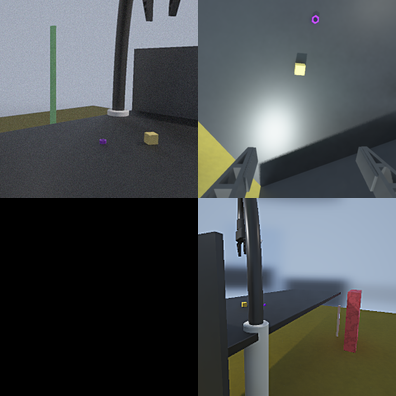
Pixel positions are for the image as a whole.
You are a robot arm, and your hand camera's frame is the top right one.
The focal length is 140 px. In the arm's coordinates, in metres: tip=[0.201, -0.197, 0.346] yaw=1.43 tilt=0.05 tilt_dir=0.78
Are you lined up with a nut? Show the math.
Nut: at (317, 20)
Where the gripper would land: (293, 67)
Error right in the image ≈ 0.058 m
Error up in the image ≈ 0.115 m
Image right, in the arm's axes = (cos(yaw), sin(yaw)) = (cos(1.43), sin(1.43)) = (0.140, 0.990)
Image up, in the arm's axes = (-sin(yaw), cos(yaw)) = (-0.990, 0.140)
Move = error right · image right + error up · image up = 0.058 · (0.140, 0.990) + 0.115 · (-0.990, 0.140) = (-0.106, 0.074) m
New position = tip + move = (0.201, -0.197) + (-0.106, 0.074) = (0.095, -0.123) m
Distance to move = √((-0.106)² + 0.074²) = 0.129 m
Lined up (within 0.02 m)? 0.129 ≥ 0.02, so no
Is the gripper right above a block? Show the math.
Block: at (300, 68)
Where the gripper would land: (293, 67)
Error right in the image ≈ 0.016 m
Error up in the image ≈ 0.002 m
Image right, in the arm's axes = (cos(yaw), sin(yaw)) = (cos(1.43), sin(1.43)) = (0.140, 0.990)
Image up, in the arm's axes = (-sin(yaw), cos(yaw)) = (-0.990, 0.140)
Move = error right · image right + error up · image up = 0.016 · (0.140, 0.990) + 0.002 · (-0.990, 0.140) = (0.000, 0.016) m
New position = tip + move = (0.201, -0.197) + (0.000, 0.016) = (0.201, -0.181) m
Distance to move = √(0.000² + 0.016²) = 0.016 m
Lined up (within 0.02 m)? 0.016 < 0.02, so yes
